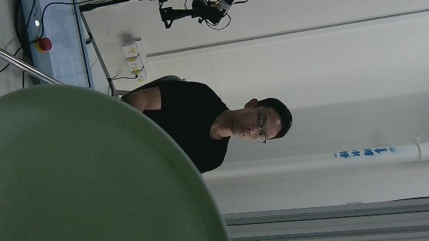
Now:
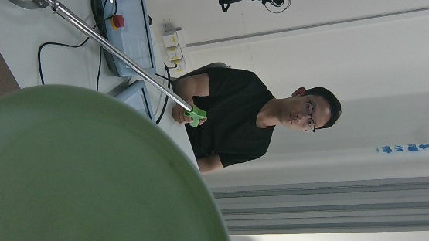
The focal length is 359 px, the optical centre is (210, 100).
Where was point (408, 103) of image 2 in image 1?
[363, 108]
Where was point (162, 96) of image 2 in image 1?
hidden
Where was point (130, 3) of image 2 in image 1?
[62, 24]
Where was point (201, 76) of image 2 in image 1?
[152, 89]
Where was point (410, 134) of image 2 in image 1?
[366, 138]
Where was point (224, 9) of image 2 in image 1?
[167, 26]
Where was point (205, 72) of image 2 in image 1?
[157, 86]
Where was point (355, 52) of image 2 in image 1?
[312, 60]
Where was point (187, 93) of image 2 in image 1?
[137, 108]
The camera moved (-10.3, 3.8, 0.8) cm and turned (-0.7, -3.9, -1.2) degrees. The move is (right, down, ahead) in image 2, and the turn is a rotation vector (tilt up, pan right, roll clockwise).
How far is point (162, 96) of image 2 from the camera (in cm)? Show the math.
Match in image 1: hidden, so can't triangulate
Depth ≈ 113.4 cm
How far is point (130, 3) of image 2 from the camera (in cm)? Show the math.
Match in image 1: (62, 24)
Lens distortion: small
Corrected for the turn = (62, 24) rotated by (0.7, 3.9, 1.2) degrees = (91, 19)
Disparity in x = 91 − 130 = -39 px
Pixels from centre = 91 − 210 = -119 px
Depth = (focal length × move right − pixels from centre × move ahead) / disparity = (359 × (-10.3) − (-119) × 0.8) / (-39) = (-3697.7 − (-95.2)) / (-39) = -3602.5 / (-39) = 92.4 cm
